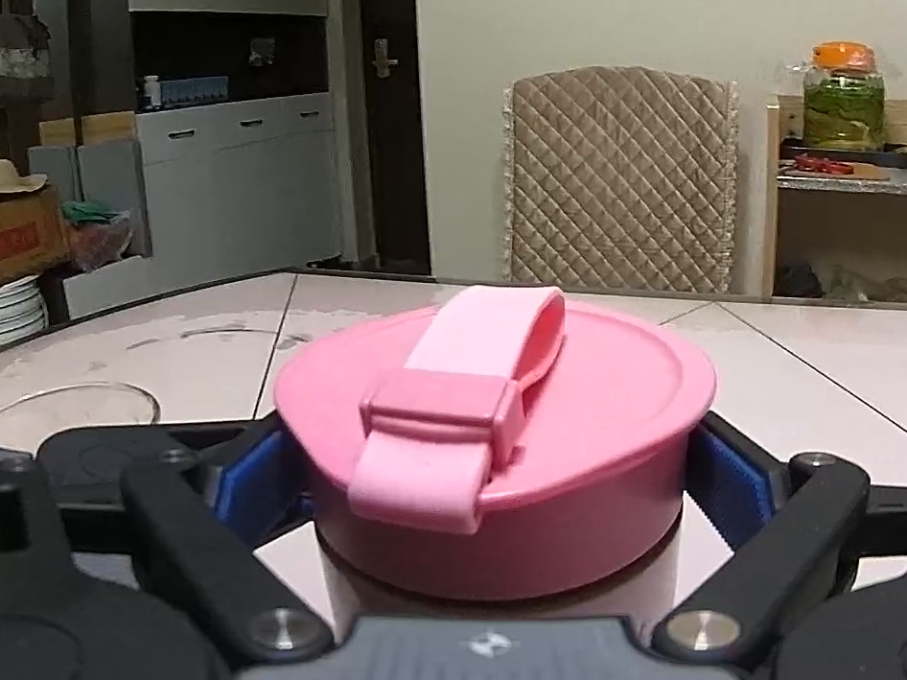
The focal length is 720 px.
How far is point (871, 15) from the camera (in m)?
1.14
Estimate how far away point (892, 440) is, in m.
0.36
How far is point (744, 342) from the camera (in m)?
0.52
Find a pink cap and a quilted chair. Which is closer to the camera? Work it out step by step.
Pink cap: at (500, 423), depth ≈ 10.9 cm
Quilted chair: at (620, 183), depth ≈ 125.8 cm
Compare the depths: 10.9 < 125.8
Answer: pink cap
